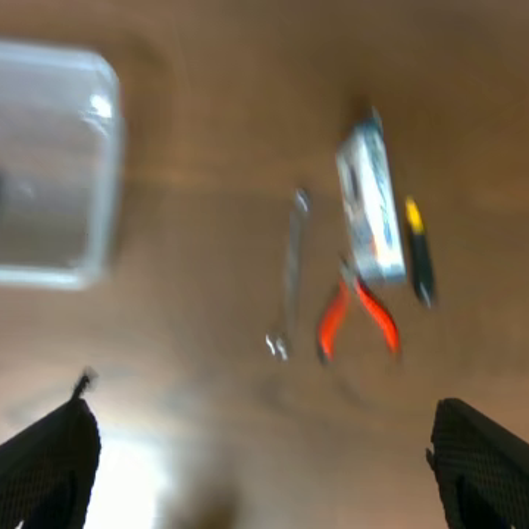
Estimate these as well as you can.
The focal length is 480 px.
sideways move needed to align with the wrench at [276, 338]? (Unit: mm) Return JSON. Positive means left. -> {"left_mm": -13}
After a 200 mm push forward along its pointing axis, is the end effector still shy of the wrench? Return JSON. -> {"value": true}
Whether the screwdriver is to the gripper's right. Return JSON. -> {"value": true}
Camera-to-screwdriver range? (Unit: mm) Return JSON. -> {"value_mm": 490}
